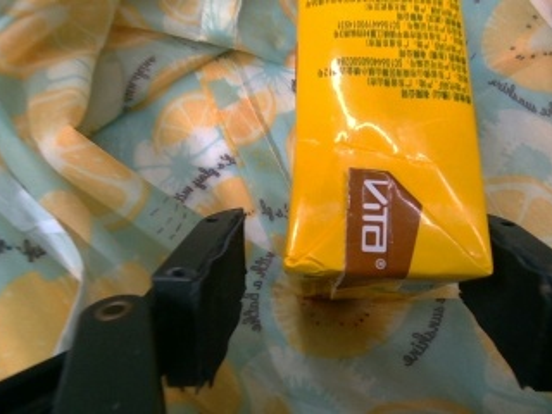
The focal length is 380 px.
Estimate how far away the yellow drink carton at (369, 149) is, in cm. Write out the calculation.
Real size ≈ 3.9 cm
Edges: (295, 149), (478, 149)
Size in pixels = 478 - 295 = 183 px
Depth = focal length · real size / size in pixels = 380 · 3.9 / 183 = 8.1 cm
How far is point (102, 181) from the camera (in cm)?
10.0
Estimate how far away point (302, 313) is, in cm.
12.5
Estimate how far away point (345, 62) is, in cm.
8.3
